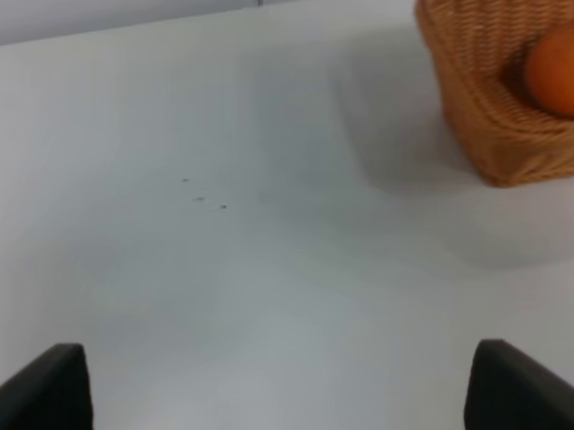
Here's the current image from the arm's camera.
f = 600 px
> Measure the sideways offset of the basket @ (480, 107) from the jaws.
5.8 in to the right
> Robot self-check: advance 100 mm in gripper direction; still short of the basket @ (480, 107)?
yes
